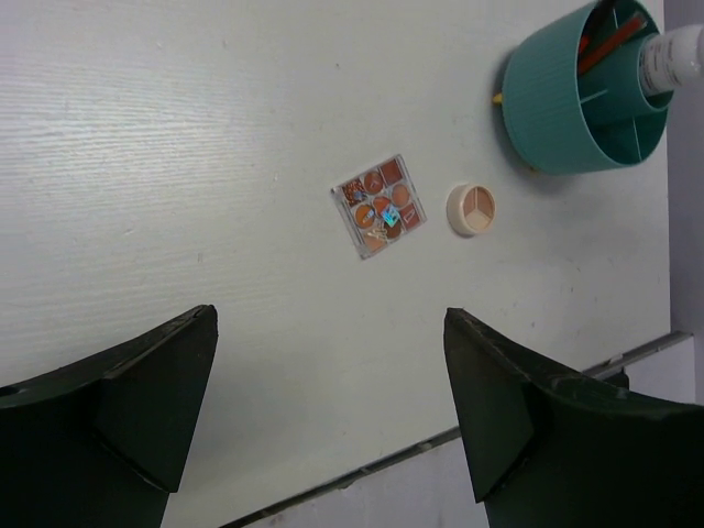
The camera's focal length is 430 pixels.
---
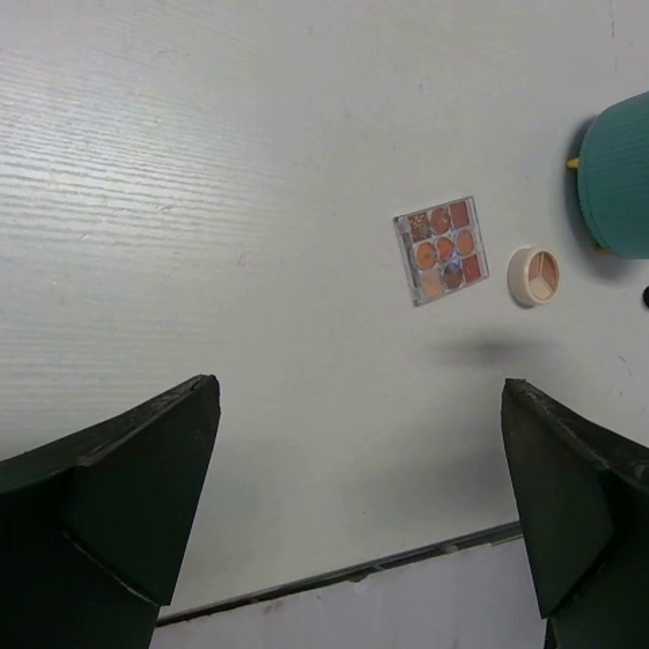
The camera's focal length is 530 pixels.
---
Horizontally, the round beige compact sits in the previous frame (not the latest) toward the right.
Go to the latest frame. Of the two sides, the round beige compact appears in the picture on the right.
